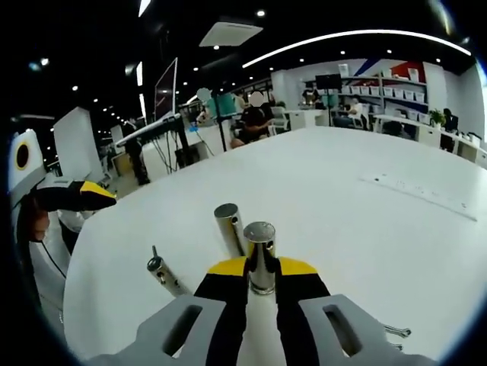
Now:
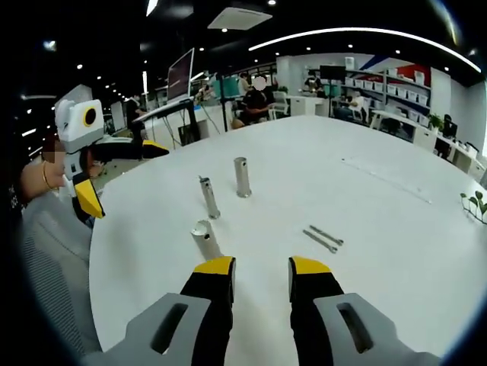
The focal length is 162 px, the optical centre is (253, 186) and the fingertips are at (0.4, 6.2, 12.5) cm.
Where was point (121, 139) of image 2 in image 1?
[61, 182]
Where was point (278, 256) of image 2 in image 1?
out of view
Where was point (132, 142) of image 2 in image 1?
[69, 187]
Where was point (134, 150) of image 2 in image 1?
[73, 198]
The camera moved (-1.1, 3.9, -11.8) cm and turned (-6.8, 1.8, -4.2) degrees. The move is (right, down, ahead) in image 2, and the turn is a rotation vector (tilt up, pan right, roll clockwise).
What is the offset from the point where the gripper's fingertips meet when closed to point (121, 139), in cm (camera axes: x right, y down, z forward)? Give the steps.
Same point in image 1: (61, 182)
Lens distortion: too large to triangulate
Estimated depth ≈ 18.7 cm
Right of the camera ≈ -21.4 cm
Down from the camera ≈ -7.6 cm
From the fingertips = (right, down, depth) - fingertips = (-21.4, -7.6, 18.7) - (0.4, 6.2, 12.5) = (-21.8, -13.8, 6.2) cm
Would the fingertips close on that exact spot? no
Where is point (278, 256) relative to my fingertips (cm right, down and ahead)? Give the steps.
Same point in image 1: out of view, so can't triangulate
Estimated depth ≈ 17.2 cm
Right of the camera ≈ 2.8 cm
Down from the camera ≈ 8.0 cm
From the fingertips = (right, down, depth) - fingertips = (2.8, 8.0, 17.2) - (0.4, 6.2, 12.5) = (2.4, 1.8, 4.7) cm
Would the fingertips close on that exact spot? no
